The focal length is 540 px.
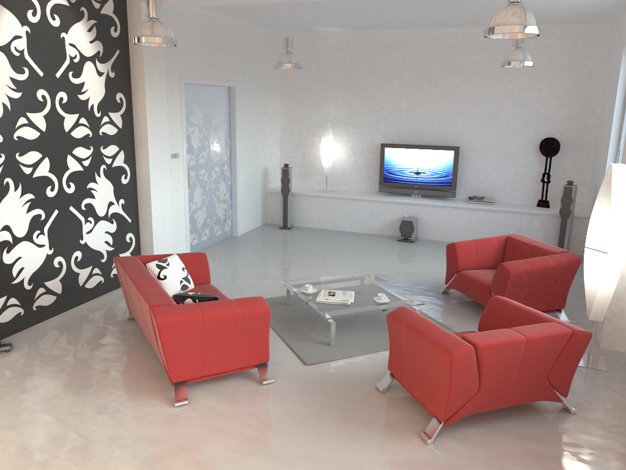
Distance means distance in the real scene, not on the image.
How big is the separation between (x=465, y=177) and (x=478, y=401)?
249 inches

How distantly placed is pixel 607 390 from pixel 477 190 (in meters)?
5.43

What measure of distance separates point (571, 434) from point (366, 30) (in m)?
7.64

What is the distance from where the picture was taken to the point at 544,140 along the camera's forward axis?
8713 mm

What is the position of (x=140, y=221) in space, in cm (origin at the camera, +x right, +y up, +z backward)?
(-216, 17, -681)

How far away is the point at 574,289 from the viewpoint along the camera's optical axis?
22.5 ft

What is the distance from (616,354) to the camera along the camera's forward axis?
505cm

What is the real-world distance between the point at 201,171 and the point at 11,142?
11.1 ft

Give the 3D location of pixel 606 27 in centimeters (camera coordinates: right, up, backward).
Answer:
(446, 316, -825)

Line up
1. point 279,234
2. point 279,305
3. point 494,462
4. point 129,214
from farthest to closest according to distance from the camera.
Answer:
point 279,234
point 129,214
point 279,305
point 494,462

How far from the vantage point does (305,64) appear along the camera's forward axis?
10054mm

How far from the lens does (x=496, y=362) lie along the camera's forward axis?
359 centimetres

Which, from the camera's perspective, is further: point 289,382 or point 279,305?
point 279,305

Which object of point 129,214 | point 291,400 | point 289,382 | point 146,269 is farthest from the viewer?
point 129,214

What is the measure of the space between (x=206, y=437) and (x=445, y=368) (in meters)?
1.68

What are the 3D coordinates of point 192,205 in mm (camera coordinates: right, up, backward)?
(-1792, 433, -8089)

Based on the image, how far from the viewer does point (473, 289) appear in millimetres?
5928

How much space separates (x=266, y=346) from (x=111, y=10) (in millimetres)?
4182

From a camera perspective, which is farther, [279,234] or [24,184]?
[279,234]

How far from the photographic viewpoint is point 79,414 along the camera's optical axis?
155 inches

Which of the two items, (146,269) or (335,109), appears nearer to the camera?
(146,269)

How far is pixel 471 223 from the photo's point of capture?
900cm

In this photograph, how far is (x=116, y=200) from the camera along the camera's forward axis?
6396 millimetres
